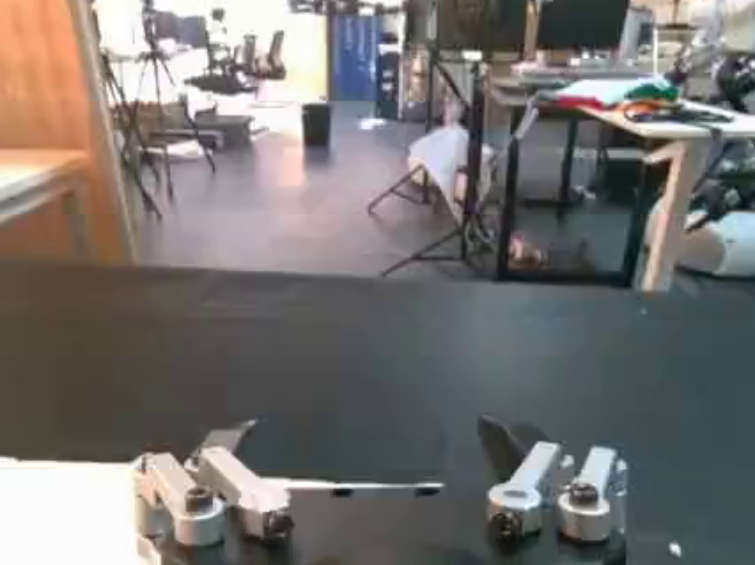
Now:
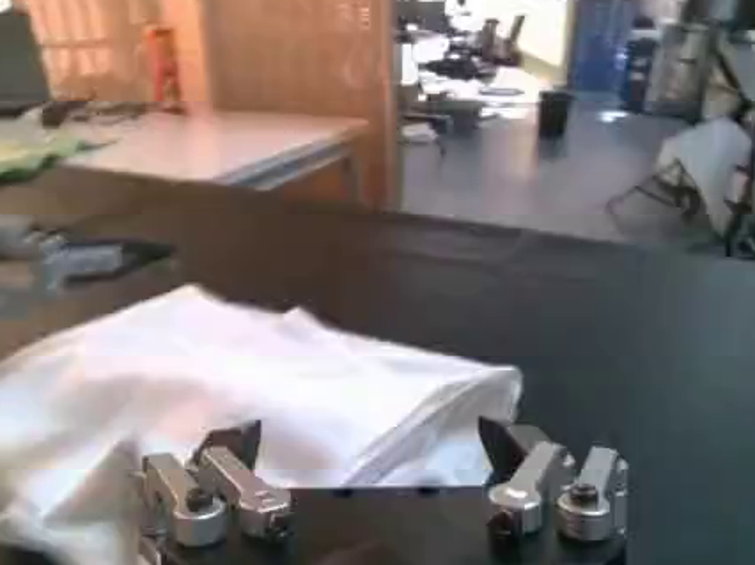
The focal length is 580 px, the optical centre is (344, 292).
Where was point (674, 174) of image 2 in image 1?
[420, 175]
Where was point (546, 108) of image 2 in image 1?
[309, 120]
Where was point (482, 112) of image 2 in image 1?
[252, 126]
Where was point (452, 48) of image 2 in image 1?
[214, 64]
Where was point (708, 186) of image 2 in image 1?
[445, 185]
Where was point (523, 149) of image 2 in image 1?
[293, 160]
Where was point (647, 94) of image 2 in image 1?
[398, 103]
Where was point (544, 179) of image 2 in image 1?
[313, 189]
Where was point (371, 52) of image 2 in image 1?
[80, 80]
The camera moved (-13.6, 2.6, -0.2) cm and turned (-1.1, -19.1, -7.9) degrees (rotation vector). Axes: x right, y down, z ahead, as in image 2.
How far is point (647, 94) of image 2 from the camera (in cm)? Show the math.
Same point in image 1: (398, 103)
Lens distortion: small
Corrected for the turn = (398, 103) rotated by (1.1, 19.1, 7.9) degrees = (638, 95)
Shift in x = 638 − 647 = -9 px, too small to triangulate
Depth by eye ≈ 601.1 cm
